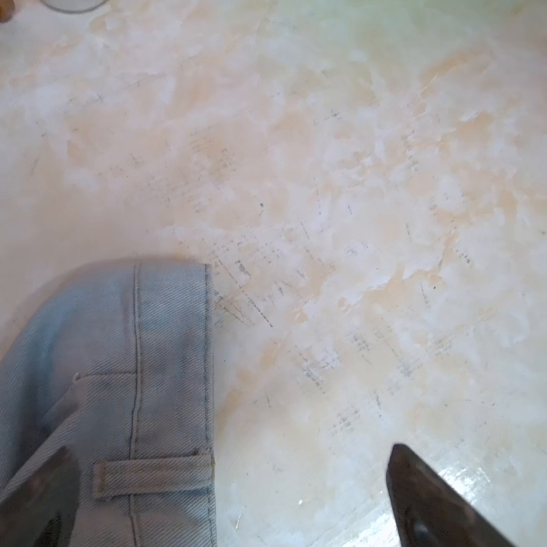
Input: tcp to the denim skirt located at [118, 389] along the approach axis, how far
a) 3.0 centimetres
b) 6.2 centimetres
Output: b)
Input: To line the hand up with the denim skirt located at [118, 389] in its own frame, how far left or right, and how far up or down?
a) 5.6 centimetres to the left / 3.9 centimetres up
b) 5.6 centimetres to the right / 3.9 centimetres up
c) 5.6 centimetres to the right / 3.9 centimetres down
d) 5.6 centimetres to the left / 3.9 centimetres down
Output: d)
